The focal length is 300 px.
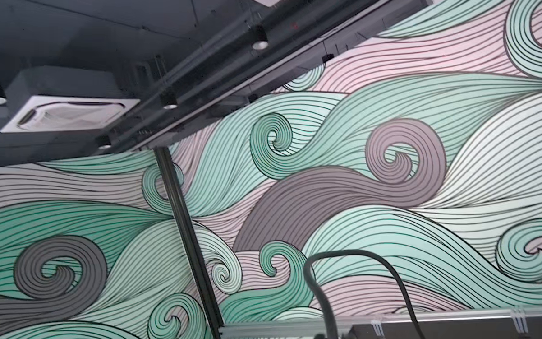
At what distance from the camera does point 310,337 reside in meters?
0.796

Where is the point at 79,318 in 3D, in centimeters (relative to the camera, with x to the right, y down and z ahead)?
(-41.4, 31.4, 77.6)

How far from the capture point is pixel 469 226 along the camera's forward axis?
20.14 inches

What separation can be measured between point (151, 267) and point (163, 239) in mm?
77

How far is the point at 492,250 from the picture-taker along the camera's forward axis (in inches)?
19.35

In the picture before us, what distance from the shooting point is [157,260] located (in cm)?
93.2

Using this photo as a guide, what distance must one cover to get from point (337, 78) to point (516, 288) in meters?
0.519

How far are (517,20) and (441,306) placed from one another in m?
0.515

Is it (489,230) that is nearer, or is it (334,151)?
(489,230)

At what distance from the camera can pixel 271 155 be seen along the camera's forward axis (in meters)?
0.782

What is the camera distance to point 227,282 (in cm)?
95.1

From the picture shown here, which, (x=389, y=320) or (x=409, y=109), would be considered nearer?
(x=409, y=109)

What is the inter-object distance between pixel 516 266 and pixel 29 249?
38.38 inches

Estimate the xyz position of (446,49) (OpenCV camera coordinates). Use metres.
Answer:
(0.315, -0.203, 0.500)

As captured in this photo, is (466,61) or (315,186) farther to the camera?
(315,186)

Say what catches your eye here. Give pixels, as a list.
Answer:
- black cable (329, 317)

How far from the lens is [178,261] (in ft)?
3.200

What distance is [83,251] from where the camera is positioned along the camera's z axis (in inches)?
32.30
